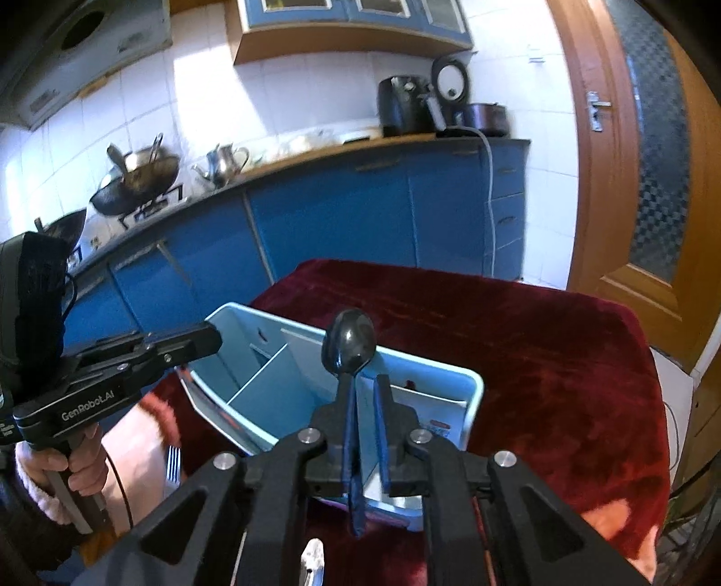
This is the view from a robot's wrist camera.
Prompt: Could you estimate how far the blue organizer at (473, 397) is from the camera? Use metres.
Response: 0.101 m

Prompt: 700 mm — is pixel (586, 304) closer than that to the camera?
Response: yes

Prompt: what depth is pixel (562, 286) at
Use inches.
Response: 45.8 in

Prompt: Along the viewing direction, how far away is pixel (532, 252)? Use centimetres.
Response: 125.0 cm

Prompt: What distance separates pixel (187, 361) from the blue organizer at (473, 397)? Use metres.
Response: 0.159 m

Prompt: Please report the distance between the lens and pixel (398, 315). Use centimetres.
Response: 33.8 cm

